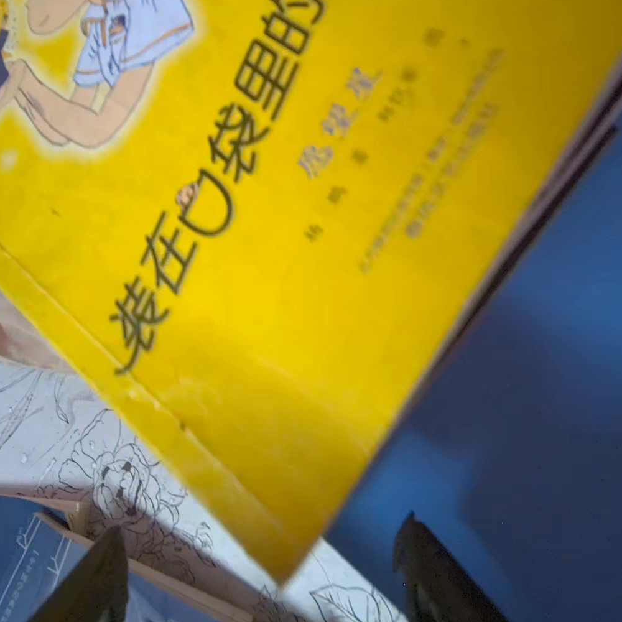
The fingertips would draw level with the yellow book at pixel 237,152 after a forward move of 0.031 meters.
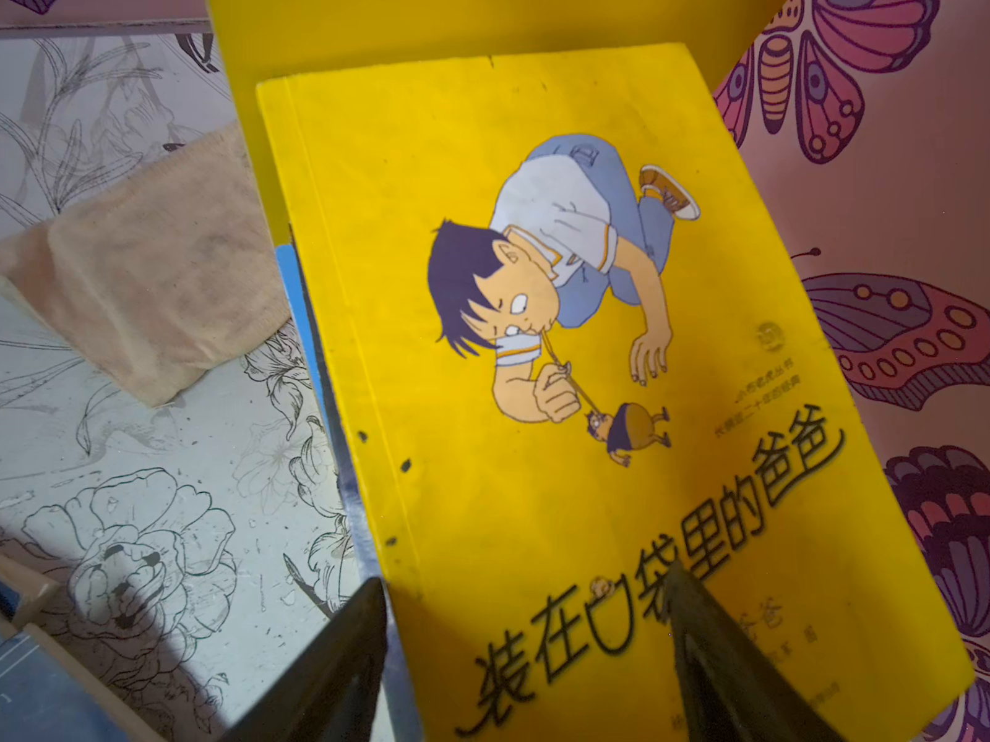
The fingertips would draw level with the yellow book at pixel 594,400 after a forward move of 0.036 meters.
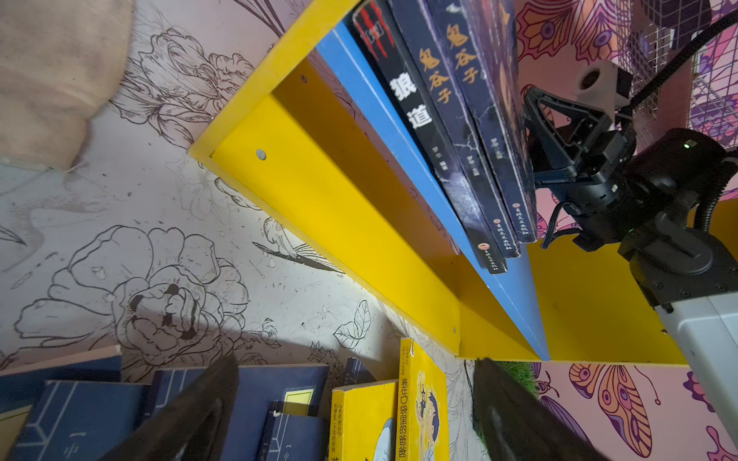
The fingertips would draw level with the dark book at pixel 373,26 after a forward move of 0.080 meters.
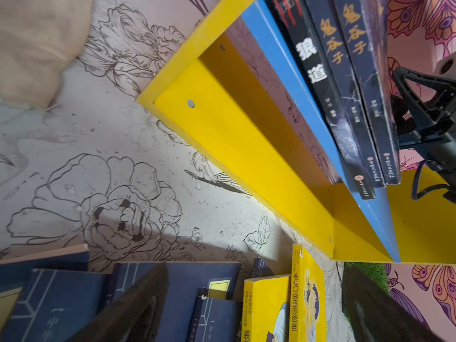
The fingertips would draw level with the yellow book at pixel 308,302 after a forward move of 0.106 meters.
